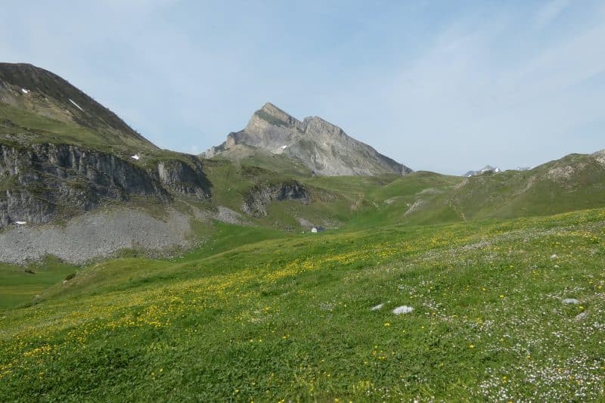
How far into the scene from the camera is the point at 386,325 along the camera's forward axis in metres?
16.3

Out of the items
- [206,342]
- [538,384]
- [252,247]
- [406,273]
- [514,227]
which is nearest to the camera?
[538,384]

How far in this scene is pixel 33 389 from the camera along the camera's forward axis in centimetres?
1426

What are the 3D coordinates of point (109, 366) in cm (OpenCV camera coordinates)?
(-866, 739, 1587)

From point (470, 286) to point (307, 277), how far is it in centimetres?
1312

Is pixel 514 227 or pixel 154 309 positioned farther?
pixel 514 227

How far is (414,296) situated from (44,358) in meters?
18.4

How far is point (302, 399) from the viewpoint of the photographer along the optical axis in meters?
12.3

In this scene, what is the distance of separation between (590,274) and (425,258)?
1102 centimetres

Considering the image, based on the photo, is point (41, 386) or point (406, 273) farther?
point (406, 273)

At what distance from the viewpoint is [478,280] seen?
19.5m

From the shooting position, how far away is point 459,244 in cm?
3164

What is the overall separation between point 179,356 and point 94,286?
1773 inches

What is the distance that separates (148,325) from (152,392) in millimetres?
7365

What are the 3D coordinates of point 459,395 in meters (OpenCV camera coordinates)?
(4.81, 5.96, 10.87)

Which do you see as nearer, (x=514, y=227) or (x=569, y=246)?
(x=569, y=246)

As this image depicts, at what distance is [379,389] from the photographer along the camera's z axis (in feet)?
39.1

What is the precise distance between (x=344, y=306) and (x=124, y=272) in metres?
52.4

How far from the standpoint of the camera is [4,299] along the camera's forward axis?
60.2m

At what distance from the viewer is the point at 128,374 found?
15258mm

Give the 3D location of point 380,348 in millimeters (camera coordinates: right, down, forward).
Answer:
(3136, 5966, 14328)

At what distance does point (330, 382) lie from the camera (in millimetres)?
12734

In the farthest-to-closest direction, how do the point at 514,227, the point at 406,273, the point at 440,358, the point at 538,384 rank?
the point at 514,227 → the point at 406,273 → the point at 440,358 → the point at 538,384
